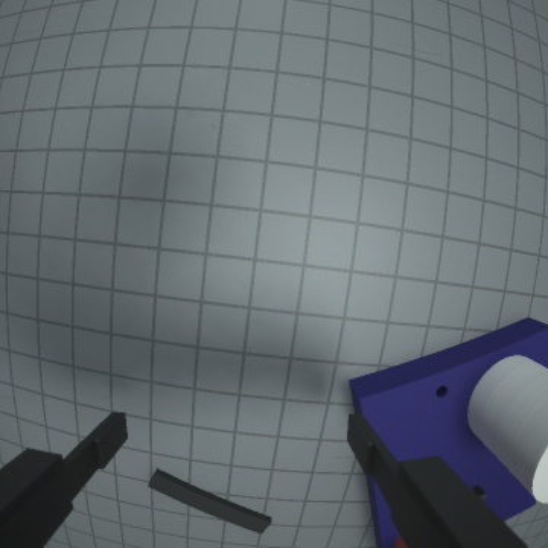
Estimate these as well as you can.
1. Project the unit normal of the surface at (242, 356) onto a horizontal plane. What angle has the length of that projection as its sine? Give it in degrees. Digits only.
0
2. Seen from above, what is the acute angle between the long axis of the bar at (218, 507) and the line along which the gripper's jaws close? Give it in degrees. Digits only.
29
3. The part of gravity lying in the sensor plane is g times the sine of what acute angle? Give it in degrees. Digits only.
8
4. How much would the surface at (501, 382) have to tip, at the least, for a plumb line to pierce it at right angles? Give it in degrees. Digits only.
90
